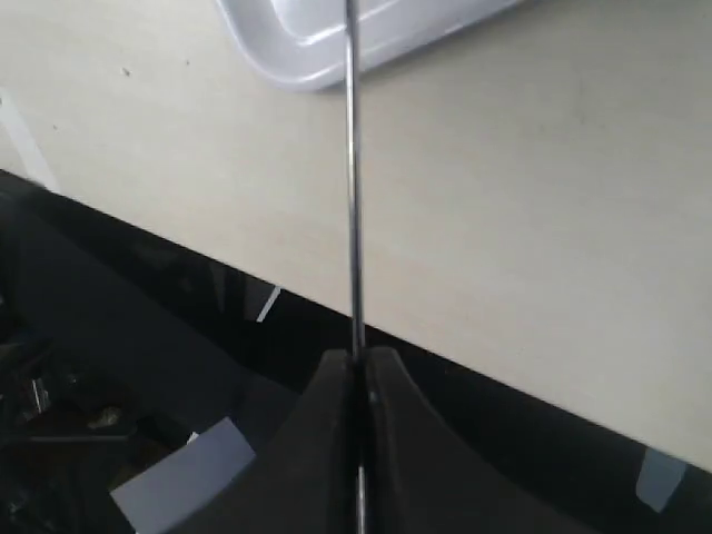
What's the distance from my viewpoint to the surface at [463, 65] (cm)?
The depth is 19.8 cm.
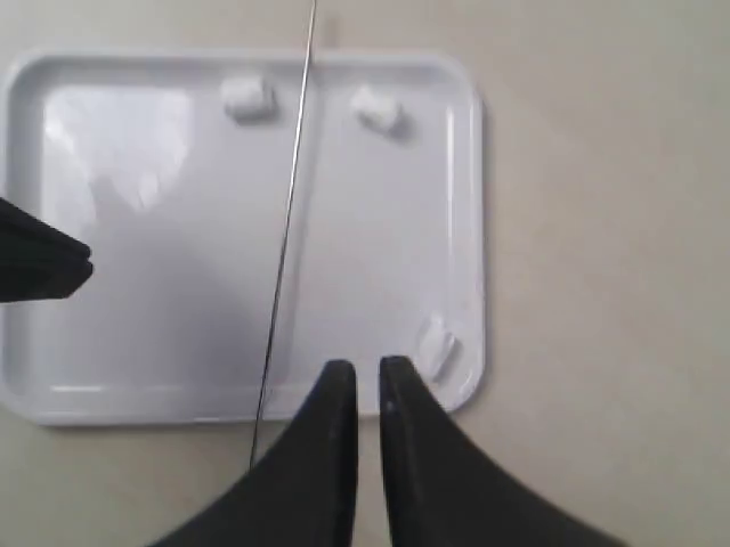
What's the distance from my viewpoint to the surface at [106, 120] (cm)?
The depth is 32.2 cm.
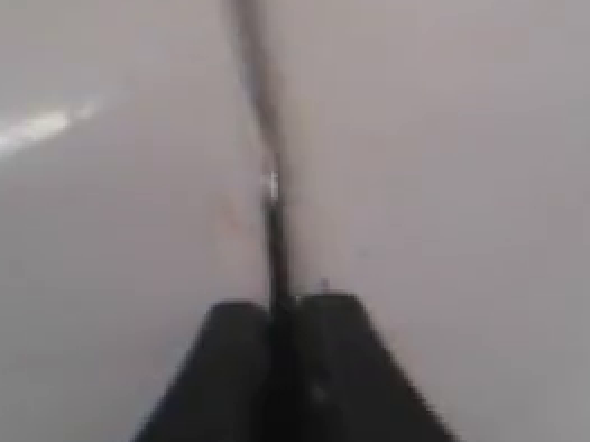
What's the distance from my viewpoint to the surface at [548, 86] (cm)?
The depth is 11.3 cm.
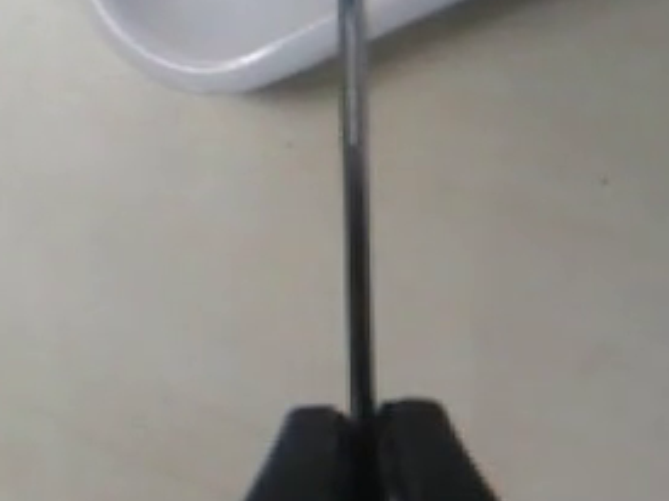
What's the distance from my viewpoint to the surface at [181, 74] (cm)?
The depth is 21.1 cm.
